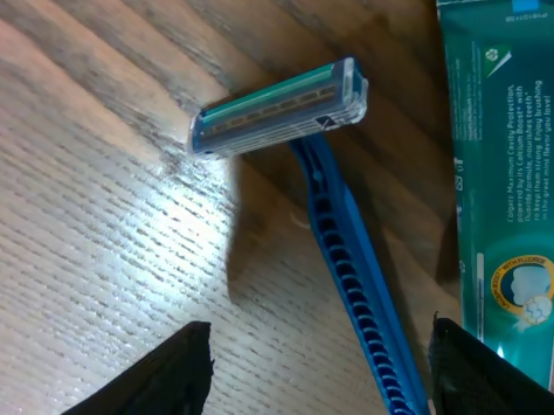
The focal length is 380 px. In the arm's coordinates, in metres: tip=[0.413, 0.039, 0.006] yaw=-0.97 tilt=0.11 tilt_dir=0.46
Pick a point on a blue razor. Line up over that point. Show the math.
Blue razor: pixel (337, 233)
Where the gripper would land: (308, 303)
Error right in the image ≈ 0.006 m
Error up in the image ≈ 0.026 m
Image right, in the arm's axes = (cos(yaw), sin(yaw)) = (cos(-0.97), sin(-0.97)) = (0.565, -0.825)
Image up, in the arm's axes = (-sin(yaw), cos(yaw)) = (0.825, 0.565)
Move = error right × image right + error up × image up = 0.006 × (0.565, -0.825) + 0.026 × (0.825, 0.565) = (0.025, 0.010) m
Goal = tip + move = (0.413, 0.039) + (0.025, 0.010) = (0.438, 0.049) m
Length of the move = √(0.025² + 0.010²) = 0.027 m
Already lined up (within 0.02 m)? 0.027 ≥ 0.02, so no
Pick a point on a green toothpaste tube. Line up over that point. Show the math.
Green toothpaste tube: pixel (514, 170)
Where the gripper would land: (308, 303)
Error right in the image ≈ 0.044 m
Error up in the image ≈ 0.044 m
Image right, in the arm's axes = (cos(yaw), sin(yaw)) = (cos(-0.97), sin(-0.97)) = (0.565, -0.825)
Image up, in the arm's axes = (-sin(yaw), cos(yaw)) = (0.825, 0.565)
Move = error right × image right + error up × image up = 0.044 × (0.565, -0.825) + 0.044 × (0.825, 0.565) = (0.061, -0.011) m
Goal = tip + move = (0.413, 0.039) + (0.061, -0.011) = (0.474, 0.028) m
Length of the move = √(0.061² + (-0.011)²) = 0.062 m
Already lined up (within 0.02 m)? 0.062 ≥ 0.02, so no
